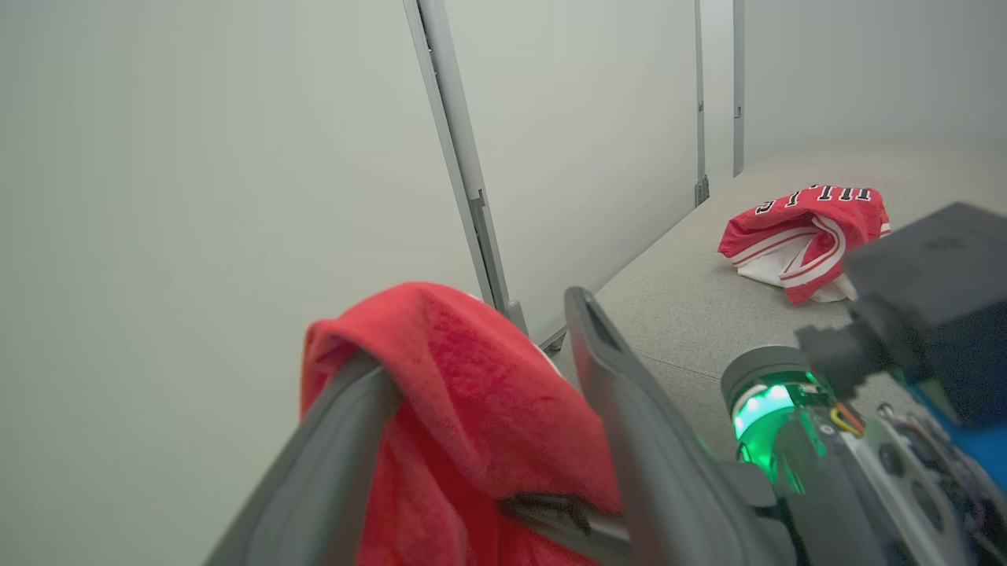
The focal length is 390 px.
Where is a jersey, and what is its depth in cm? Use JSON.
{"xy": [803, 232], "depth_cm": 44.8}
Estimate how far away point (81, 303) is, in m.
0.383
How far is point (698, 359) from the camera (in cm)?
42.9
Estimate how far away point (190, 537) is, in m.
0.482
